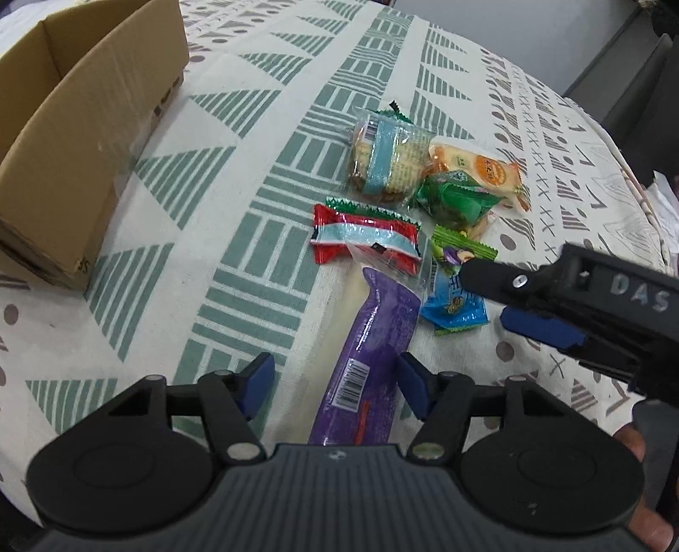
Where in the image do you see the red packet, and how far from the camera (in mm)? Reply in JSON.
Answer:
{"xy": [365, 240], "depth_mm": 173}

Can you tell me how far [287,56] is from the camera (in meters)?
0.261

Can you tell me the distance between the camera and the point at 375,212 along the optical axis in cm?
19.0

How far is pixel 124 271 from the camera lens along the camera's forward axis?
0.496 feet

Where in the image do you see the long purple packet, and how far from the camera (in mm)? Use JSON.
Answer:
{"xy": [374, 353], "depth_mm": 139}

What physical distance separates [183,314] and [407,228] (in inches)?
5.52

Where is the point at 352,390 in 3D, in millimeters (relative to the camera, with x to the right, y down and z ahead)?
(7, 47, 131)

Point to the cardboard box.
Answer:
(81, 140)

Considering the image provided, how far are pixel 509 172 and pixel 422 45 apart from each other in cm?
26.5

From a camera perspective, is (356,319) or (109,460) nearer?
(109,460)

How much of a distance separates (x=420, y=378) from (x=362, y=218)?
0.331ft

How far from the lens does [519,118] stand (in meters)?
0.320

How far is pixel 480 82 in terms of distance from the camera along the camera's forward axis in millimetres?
329

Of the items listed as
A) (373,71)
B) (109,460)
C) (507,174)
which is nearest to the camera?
(109,460)

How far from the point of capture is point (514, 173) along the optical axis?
0.755ft

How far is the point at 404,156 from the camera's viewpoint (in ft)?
0.605

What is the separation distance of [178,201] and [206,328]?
0.272 ft

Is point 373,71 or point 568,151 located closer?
point 373,71

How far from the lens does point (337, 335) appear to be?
16.3 cm

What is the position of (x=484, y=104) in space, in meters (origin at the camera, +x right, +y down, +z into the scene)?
(0.178, -0.213, 0.305)
